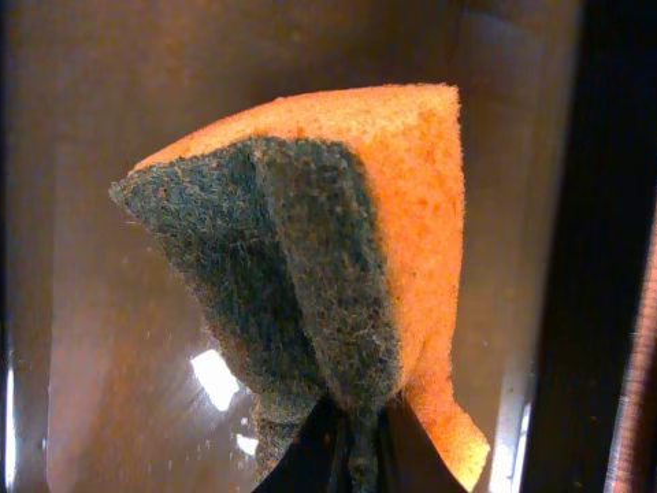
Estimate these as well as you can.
As the crow flies, the rectangular tray at (627, 206) to the surface at (472, 390) is 80mm.
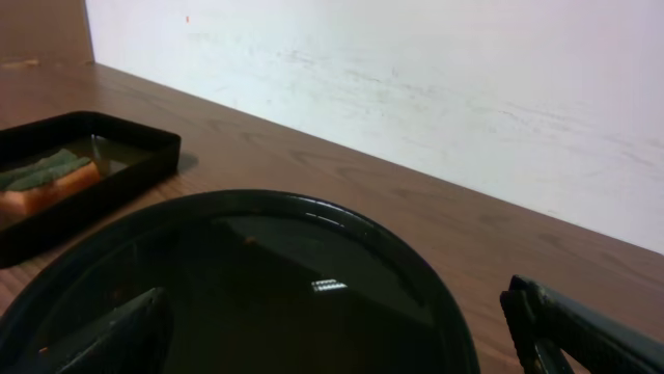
As the crow flies, the tray at (332, 311) to the surface at (172, 144) is 313mm.
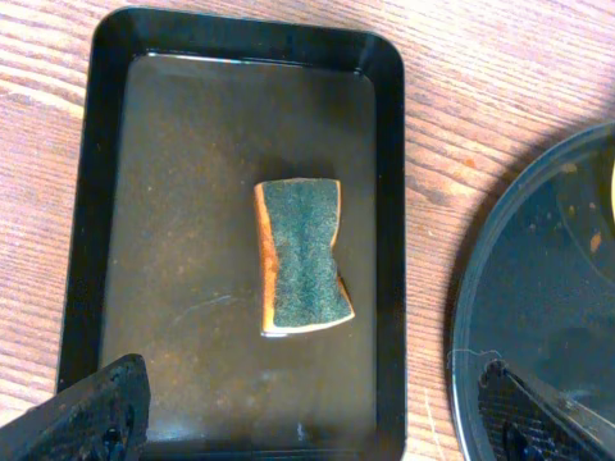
As the crow flies, the sponge tray at (113, 192) to the surface at (377, 372) is 205mm.
